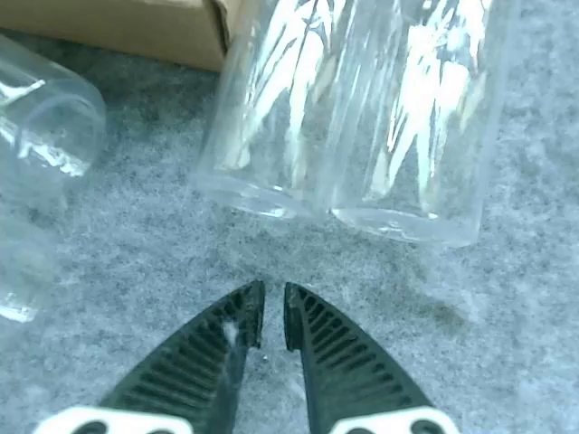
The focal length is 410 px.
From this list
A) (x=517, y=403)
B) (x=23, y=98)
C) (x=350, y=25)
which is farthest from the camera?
(x=350, y=25)

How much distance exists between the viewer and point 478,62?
14.8 centimetres

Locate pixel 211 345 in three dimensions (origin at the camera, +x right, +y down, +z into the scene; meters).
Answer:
(-0.021, 0.031, 0.098)

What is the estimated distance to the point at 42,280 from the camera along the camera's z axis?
13.8cm

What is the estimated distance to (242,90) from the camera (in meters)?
0.148

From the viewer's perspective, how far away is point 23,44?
15.2cm

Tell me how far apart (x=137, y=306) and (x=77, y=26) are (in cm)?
9.3

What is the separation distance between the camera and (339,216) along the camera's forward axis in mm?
141

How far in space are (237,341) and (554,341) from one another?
104mm

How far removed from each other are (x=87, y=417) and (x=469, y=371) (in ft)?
0.364

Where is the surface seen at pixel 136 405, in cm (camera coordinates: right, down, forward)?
(-3.2, 3.7, 8.1)

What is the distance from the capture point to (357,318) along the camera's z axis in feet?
0.444

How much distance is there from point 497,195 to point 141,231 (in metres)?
0.123

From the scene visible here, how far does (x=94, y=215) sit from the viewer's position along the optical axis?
5.58 inches

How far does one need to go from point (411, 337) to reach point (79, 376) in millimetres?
109

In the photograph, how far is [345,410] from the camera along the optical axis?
8.1 centimetres

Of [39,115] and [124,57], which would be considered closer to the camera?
[39,115]

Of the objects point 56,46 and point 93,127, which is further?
point 56,46

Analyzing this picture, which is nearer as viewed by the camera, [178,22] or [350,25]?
[178,22]

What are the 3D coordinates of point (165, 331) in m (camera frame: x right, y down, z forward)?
(-0.045, 0.038, 0.136)

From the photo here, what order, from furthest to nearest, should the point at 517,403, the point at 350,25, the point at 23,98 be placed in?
the point at 350,25 → the point at 517,403 → the point at 23,98

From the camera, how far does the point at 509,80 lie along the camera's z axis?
0.483ft

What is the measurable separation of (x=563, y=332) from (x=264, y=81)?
0.132 meters
